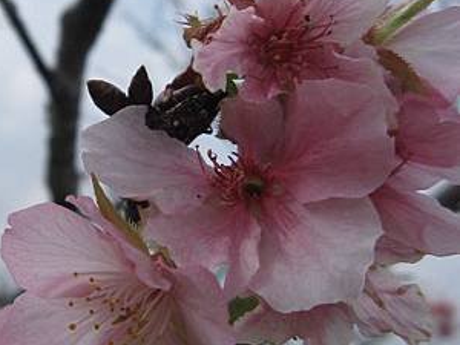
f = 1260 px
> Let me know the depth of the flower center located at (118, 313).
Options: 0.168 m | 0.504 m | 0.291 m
0.168 m
